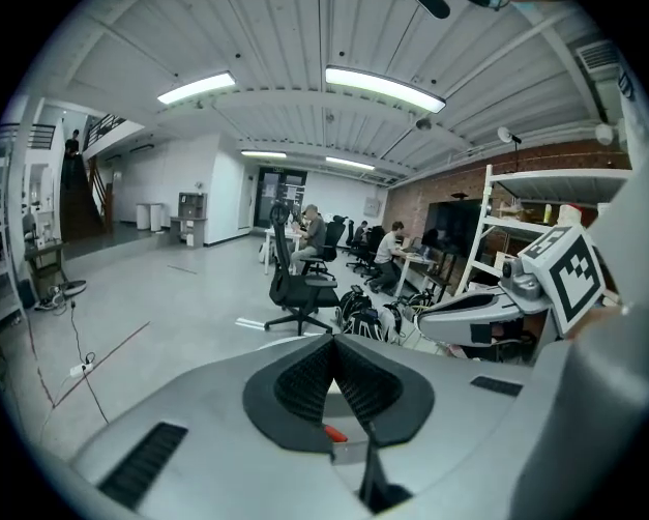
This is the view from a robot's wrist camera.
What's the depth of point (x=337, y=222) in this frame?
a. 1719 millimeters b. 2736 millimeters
b
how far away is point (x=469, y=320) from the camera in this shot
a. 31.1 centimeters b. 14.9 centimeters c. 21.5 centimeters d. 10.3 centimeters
d
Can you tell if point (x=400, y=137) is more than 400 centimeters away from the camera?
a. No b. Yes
a
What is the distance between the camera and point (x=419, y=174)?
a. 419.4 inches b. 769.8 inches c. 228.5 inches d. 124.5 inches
d
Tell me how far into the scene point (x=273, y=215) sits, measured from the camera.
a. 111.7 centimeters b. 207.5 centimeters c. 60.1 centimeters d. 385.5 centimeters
a
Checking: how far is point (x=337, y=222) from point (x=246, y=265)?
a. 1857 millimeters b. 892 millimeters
a
